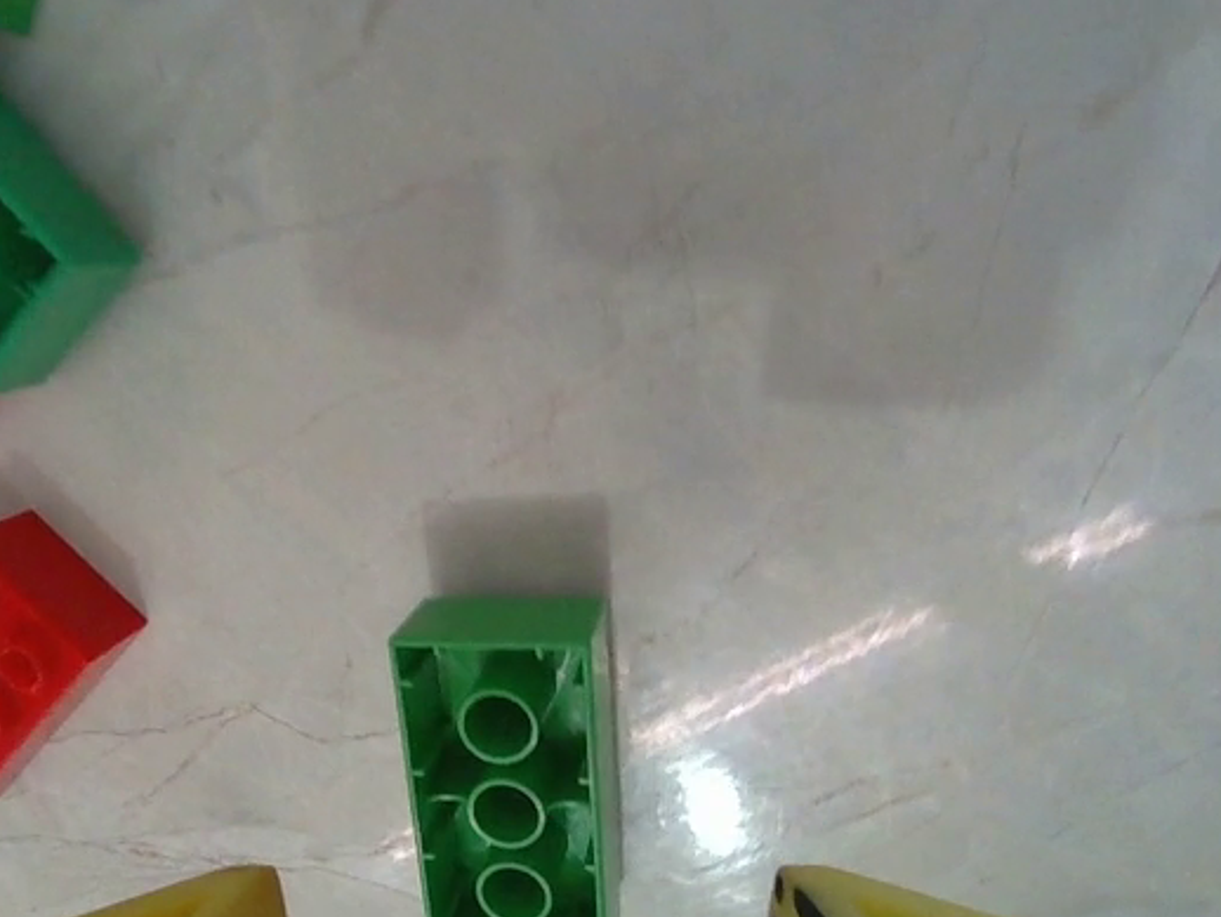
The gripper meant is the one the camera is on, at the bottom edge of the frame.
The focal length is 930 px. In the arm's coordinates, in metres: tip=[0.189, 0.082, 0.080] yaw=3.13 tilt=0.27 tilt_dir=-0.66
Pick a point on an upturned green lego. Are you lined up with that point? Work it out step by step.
Upturned green lego: at (505, 786)
Spot straight below the gripper: (594, 697)
Offset right in the image: about -0.017 m
Offset up in the image: about -0.022 m
Image right, in the arm's axes = (cos(yaw), sin(yaw)) = (cos(3.13), sin(3.13)) = (-1.000, 0.012)
Image up, in the arm's axes = (-sin(yaw), cos(yaw)) = (-0.012, -1.000)
Move = offset right * image right + offset up * image up = -0.017 * (-1.000, 0.012) + (-0.022) * (-0.012, -1.000) = (0.017, 0.022) m
Target = tip + move = (0.189, 0.082) + (0.017, 0.022) = (0.206, 0.104) m
Length of the move = sqrt(0.017^2 + 0.022^2) = 0.028 m
Lined up (within 0.02 m)? 0.028 >= 0.02, so no
